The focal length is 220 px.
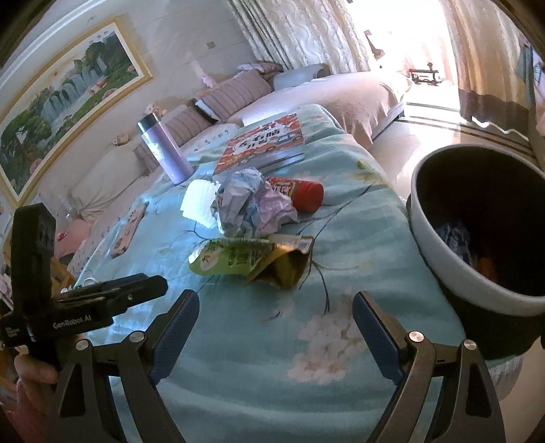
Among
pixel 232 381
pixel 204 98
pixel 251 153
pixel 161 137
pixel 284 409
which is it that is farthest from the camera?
pixel 204 98

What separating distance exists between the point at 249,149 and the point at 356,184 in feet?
0.687

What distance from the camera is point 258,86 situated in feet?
6.216

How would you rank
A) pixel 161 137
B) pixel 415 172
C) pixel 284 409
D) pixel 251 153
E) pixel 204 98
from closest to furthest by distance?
pixel 284 409
pixel 415 172
pixel 251 153
pixel 161 137
pixel 204 98

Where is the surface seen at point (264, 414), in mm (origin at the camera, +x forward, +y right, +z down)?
(96, -5, 122)

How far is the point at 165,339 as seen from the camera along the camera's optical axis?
0.221 feet

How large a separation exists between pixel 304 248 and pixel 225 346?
105mm

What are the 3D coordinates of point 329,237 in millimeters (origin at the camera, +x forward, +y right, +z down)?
(190, 51, 15)

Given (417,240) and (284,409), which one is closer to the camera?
(284,409)

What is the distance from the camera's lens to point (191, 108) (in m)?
1.864

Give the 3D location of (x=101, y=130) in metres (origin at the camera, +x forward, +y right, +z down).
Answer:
(1.486, -1.677, -0.924)

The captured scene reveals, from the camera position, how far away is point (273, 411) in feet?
0.318

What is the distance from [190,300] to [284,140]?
29.9cm

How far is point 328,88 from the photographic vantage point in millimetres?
1149

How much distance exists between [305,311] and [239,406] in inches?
3.40

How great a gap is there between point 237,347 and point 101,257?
0.524m

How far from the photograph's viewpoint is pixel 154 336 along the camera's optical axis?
6.6 centimetres

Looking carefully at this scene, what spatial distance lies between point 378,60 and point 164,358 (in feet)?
11.755

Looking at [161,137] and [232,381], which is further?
[161,137]

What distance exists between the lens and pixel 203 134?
1600 mm

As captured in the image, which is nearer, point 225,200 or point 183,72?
point 225,200

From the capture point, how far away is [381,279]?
0.134 meters

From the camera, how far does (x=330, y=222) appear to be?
20.4cm
